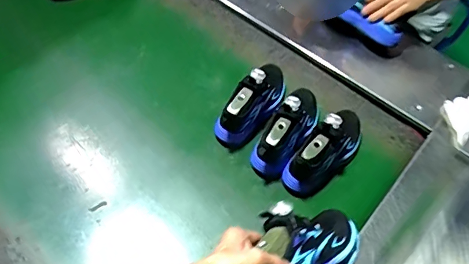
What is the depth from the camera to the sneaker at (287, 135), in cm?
90.7
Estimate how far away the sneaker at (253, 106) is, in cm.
93.6
